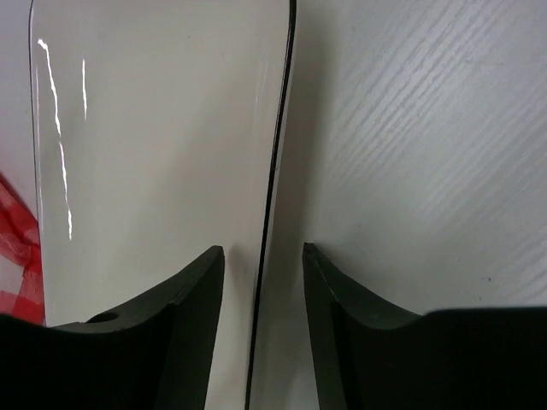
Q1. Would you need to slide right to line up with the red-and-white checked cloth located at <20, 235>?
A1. No.

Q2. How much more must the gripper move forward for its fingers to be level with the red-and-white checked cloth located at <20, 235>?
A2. Close to 63 mm.

